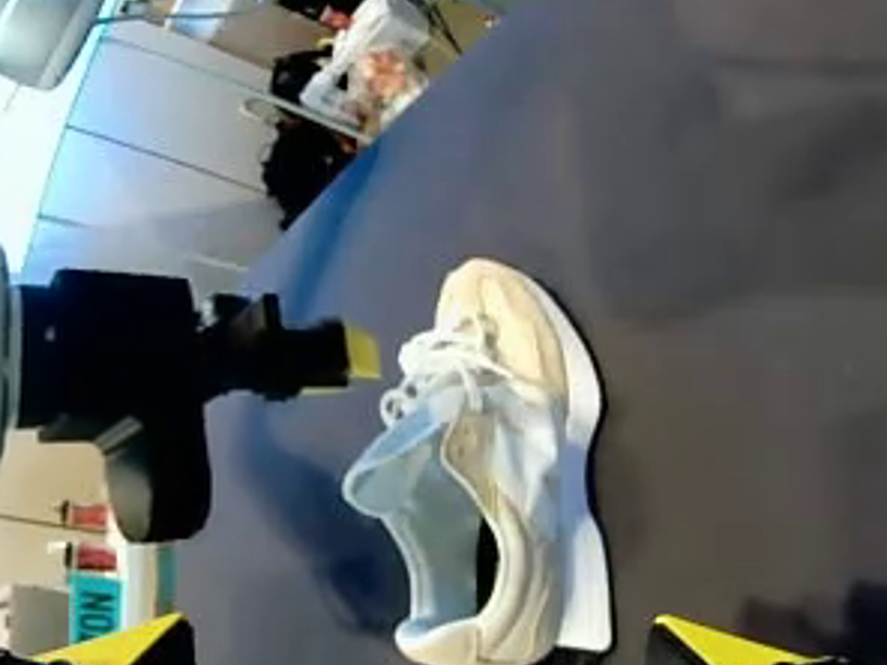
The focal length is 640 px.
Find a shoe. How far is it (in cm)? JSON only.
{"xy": [471, 477], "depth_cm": 33.6}
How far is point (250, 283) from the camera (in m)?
1.01
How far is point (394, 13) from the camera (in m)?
2.21
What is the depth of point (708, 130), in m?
0.36
